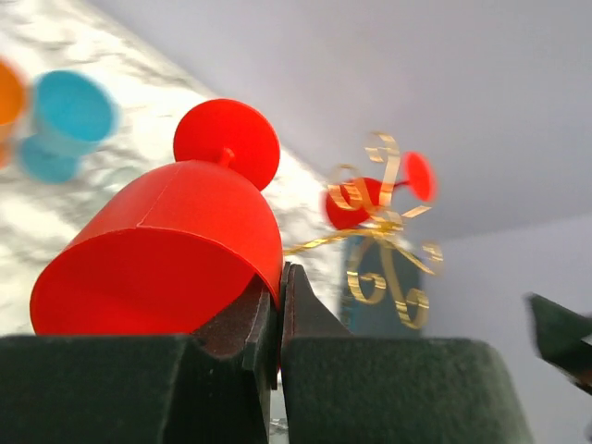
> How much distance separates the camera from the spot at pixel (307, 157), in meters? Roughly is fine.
I'd estimate 0.87 m.
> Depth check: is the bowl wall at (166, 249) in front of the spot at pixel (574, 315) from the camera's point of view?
Yes.
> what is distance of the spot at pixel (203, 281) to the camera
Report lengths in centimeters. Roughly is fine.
Estimated at 15 cm.
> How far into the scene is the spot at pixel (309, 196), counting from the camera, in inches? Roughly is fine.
Somewhere near 34 in.
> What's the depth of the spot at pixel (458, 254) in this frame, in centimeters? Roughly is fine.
Estimated at 106 cm.
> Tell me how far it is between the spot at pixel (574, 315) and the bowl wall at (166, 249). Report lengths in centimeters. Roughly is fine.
46 cm or so.
